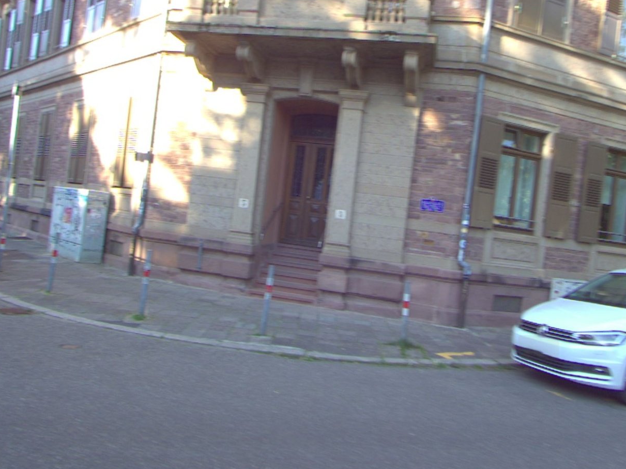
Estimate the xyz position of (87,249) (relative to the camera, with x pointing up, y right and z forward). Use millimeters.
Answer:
(-334, -5087, 11750)

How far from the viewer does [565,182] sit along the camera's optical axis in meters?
9.98

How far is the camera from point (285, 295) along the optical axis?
10024 mm

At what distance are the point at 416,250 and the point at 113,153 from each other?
24.5ft

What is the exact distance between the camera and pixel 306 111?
1122cm

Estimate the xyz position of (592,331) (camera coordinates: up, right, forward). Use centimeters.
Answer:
(-108, 325, 579)

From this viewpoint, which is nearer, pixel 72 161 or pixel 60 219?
pixel 60 219

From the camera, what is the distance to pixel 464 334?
8.82 metres

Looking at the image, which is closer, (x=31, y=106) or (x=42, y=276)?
(x=42, y=276)

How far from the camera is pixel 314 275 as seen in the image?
1062 cm

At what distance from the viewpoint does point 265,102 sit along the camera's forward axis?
33.1 feet

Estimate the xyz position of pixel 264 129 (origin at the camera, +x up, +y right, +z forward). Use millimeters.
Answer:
(2010, -949, 10211)

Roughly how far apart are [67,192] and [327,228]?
664cm

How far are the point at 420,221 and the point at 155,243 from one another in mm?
5453

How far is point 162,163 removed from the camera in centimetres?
1077

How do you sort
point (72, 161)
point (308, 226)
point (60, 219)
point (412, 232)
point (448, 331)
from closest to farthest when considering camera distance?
point (448, 331) < point (412, 232) < point (308, 226) < point (60, 219) < point (72, 161)

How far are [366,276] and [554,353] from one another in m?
4.19

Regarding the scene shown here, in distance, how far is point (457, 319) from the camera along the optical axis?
938 cm

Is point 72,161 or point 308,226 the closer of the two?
point 308,226

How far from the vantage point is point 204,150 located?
1042 centimetres

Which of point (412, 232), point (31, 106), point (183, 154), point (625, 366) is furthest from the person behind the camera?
point (31, 106)

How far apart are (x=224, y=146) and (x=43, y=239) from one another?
25.4ft

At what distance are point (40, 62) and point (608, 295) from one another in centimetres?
1701
